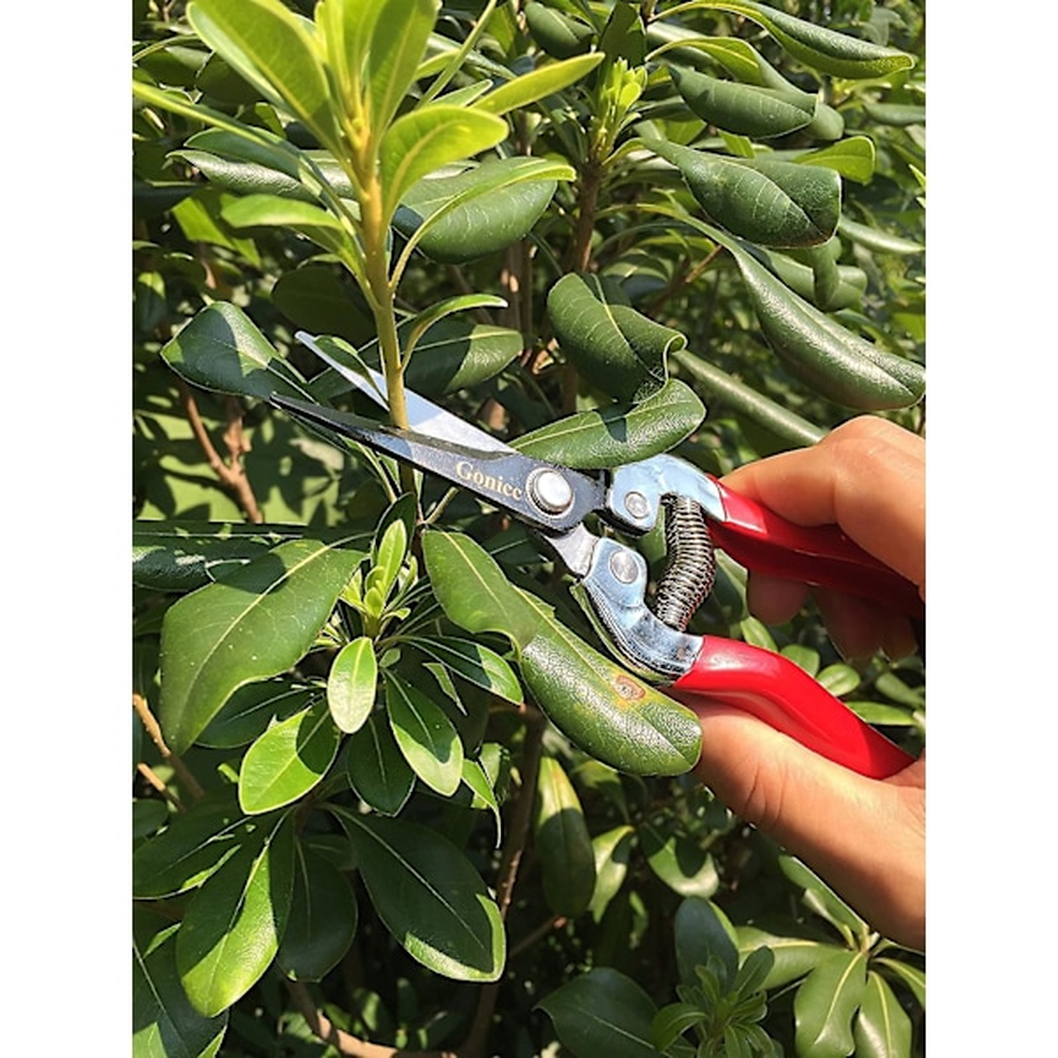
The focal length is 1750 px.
Looking through the camera, pixel (293, 593) is about 35.9 centimetres away.
Measured from the camera, the red handle grip at (789, 704) is 42.6 centimetres away.
Measured in 3D, the distance from the garden scissors at (626, 566) to the metal spring at (685, 563) is 1.8 centimetres.
The distance between the lens and pixel (441, 374) is 43.3 centimetres.
Looking through the camera, the garden scissors is about 42.3 centimetres away.
